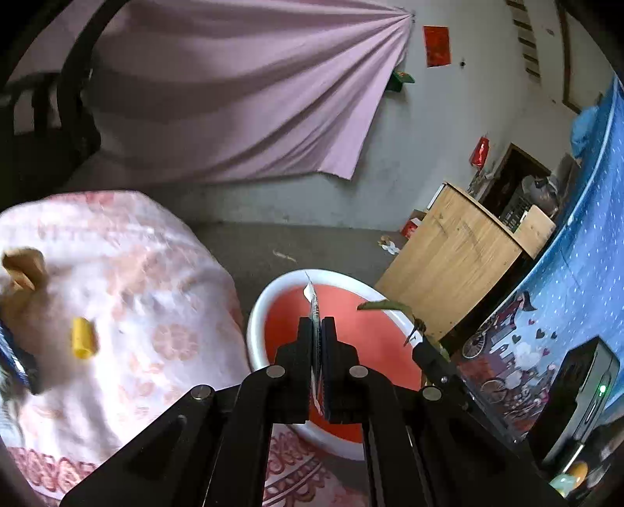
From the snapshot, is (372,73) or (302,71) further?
(372,73)

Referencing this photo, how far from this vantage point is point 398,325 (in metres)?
0.377

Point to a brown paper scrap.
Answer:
(23, 268)

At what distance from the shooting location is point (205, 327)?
0.601ft

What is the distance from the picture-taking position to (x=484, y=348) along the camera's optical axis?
523mm

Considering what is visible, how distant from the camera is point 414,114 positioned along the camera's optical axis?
4.299ft

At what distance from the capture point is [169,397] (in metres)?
0.117

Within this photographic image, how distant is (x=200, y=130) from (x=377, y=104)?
2.853 feet

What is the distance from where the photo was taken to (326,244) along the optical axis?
1501 mm

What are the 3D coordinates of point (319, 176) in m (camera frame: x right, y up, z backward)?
(0.041, 0.502, -1.321)

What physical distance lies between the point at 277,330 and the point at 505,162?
14.451 ft

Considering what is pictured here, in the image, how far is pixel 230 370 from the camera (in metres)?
0.165

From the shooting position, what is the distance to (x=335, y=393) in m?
0.072

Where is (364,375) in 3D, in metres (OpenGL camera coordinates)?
(0.018, -0.039, -0.075)

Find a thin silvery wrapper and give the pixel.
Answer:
(315,312)

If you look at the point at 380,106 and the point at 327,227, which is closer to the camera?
the point at 380,106

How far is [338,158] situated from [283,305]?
1117 millimetres

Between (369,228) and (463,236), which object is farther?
(369,228)

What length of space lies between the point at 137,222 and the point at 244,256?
898mm
